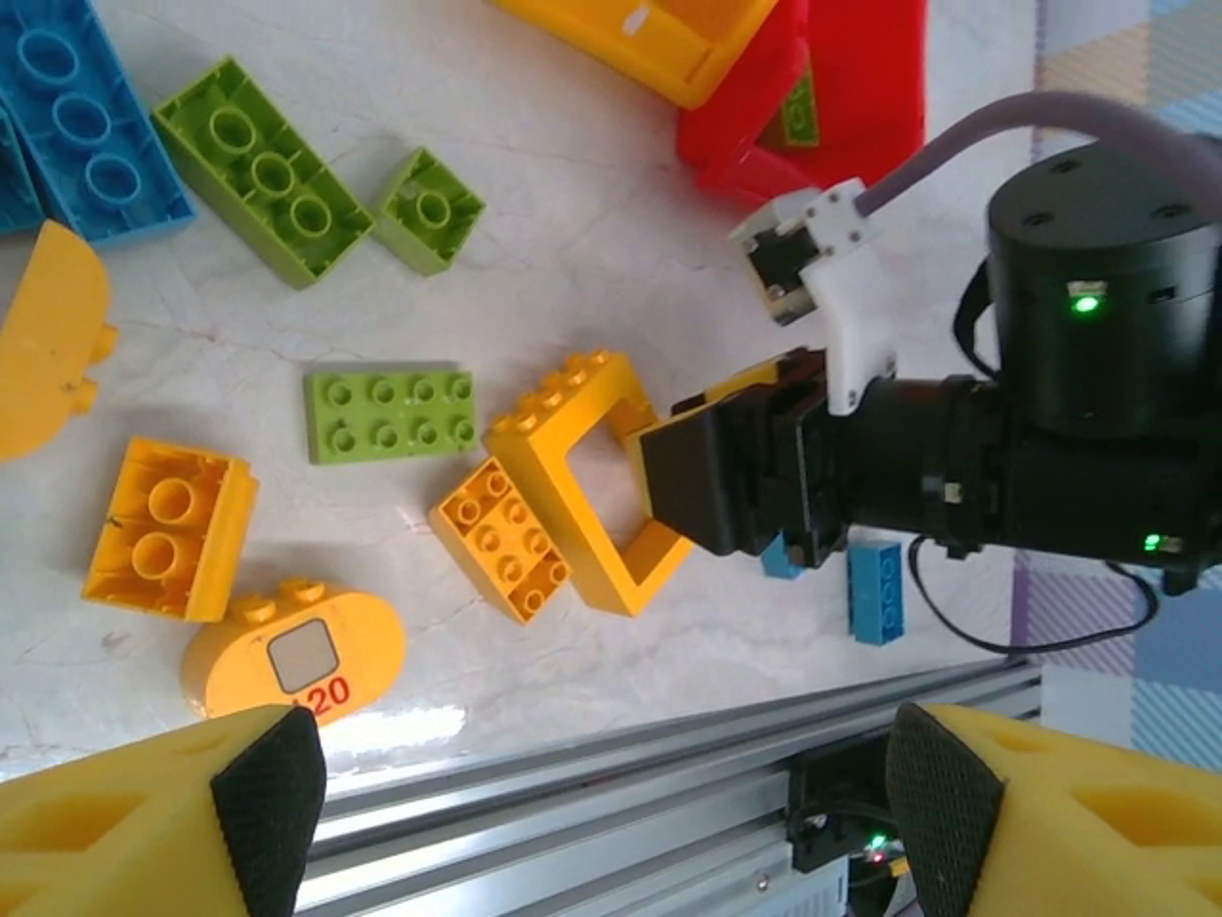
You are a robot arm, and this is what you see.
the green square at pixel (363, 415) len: 63 mm
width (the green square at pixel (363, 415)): 30 mm
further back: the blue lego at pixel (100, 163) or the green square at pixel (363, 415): the green square
